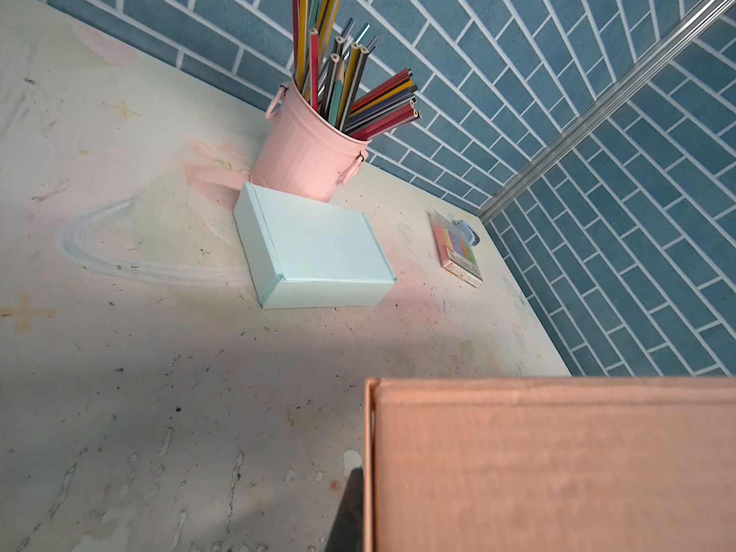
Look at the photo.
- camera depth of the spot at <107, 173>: 27.1 cm.
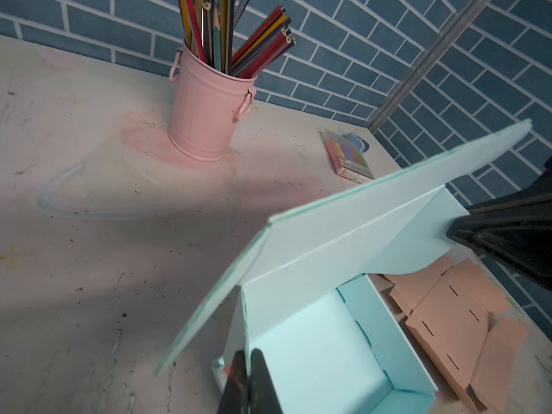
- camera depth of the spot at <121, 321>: 17.2 cm.
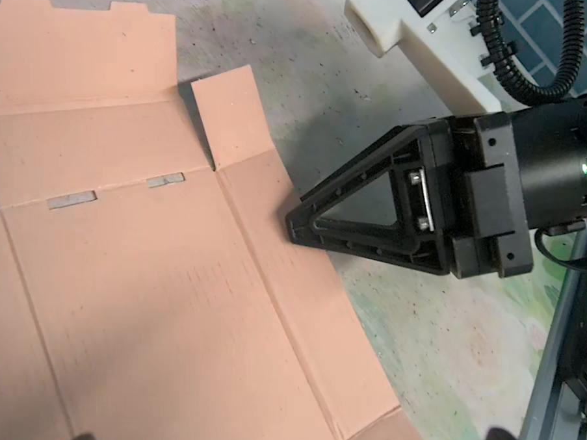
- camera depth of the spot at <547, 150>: 19.7 cm.
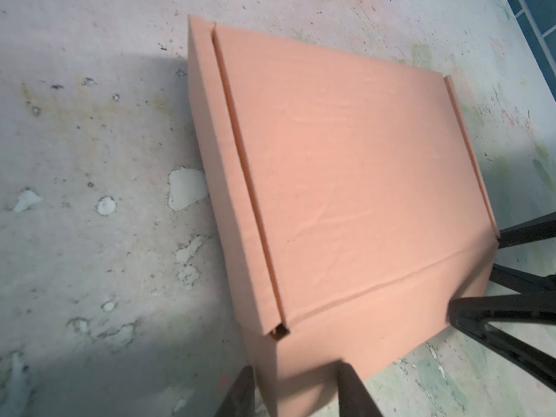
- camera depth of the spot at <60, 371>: 8.4 cm.
